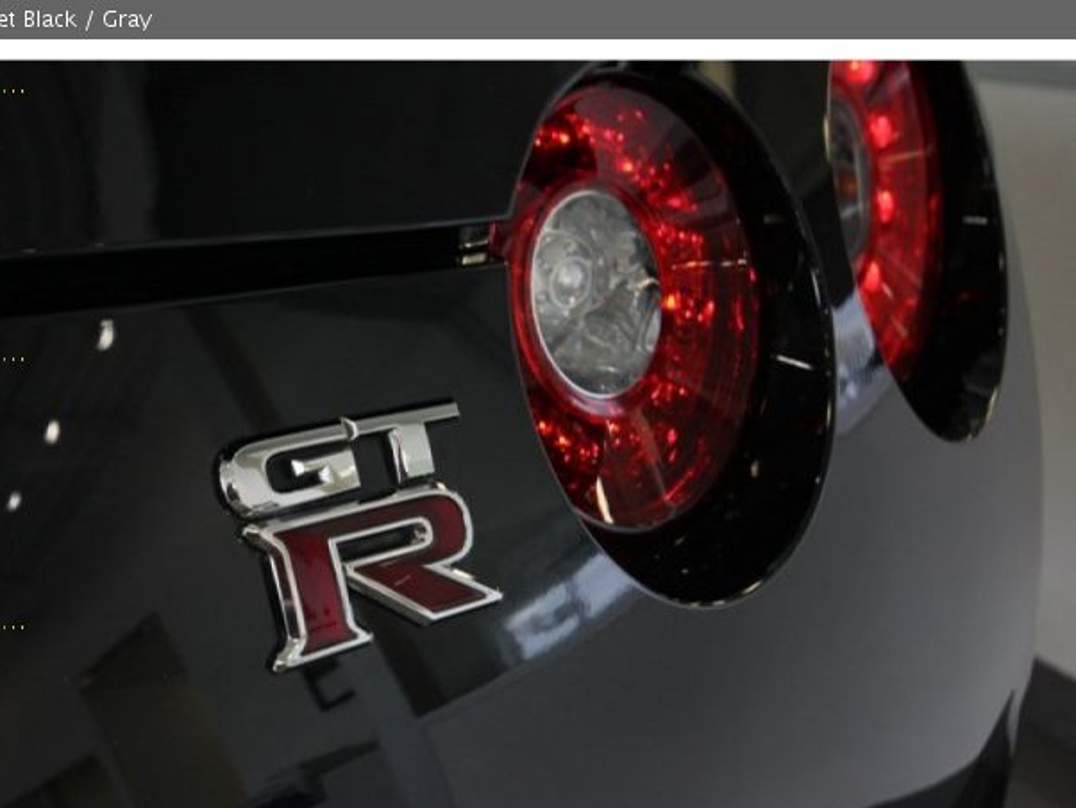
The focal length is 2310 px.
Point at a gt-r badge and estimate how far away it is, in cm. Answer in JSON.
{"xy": [354, 528], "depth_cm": 72.9}
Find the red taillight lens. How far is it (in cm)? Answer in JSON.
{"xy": [631, 306], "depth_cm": 82.8}
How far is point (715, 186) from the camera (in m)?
0.84
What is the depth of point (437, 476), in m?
0.75
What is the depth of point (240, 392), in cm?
72.0
